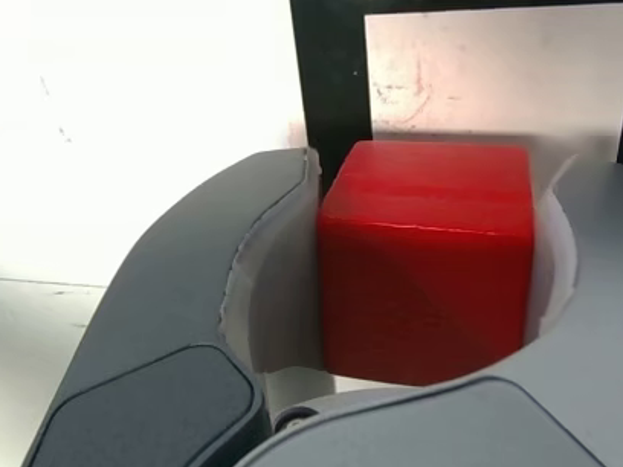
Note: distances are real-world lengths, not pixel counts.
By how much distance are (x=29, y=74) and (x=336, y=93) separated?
0.091 metres

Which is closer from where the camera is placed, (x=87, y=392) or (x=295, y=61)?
(x=87, y=392)

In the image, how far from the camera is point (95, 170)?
187 millimetres

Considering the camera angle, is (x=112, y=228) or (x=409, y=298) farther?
(x=112, y=228)

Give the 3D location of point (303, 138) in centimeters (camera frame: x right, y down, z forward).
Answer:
(-0.2, -2.6, 16.3)

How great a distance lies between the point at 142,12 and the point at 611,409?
0.462 ft

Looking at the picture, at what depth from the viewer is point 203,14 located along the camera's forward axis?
149 mm

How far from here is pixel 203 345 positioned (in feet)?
0.248

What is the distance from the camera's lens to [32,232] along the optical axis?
0.209m

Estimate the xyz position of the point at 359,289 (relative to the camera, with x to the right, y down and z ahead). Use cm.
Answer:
(0.9, 1.1, 11.7)

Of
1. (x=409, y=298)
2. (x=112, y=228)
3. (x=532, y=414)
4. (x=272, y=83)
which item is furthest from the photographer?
(x=112, y=228)

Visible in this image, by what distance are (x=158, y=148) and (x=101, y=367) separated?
11.1 centimetres

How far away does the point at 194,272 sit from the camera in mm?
87

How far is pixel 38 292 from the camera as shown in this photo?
0.227 m

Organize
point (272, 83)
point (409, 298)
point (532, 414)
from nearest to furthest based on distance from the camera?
point (532, 414) < point (409, 298) < point (272, 83)

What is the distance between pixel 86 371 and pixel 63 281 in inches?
6.25

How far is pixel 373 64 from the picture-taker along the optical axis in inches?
5.77

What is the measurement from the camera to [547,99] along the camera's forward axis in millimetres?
141

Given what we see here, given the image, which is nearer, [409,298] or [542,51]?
[409,298]

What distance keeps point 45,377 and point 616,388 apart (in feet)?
0.823

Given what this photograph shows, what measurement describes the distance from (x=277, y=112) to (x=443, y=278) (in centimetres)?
7.3

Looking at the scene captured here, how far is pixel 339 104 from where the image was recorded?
15.5 centimetres

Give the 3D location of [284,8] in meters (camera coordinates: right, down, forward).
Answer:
(-0.007, -0.055, 0.144)
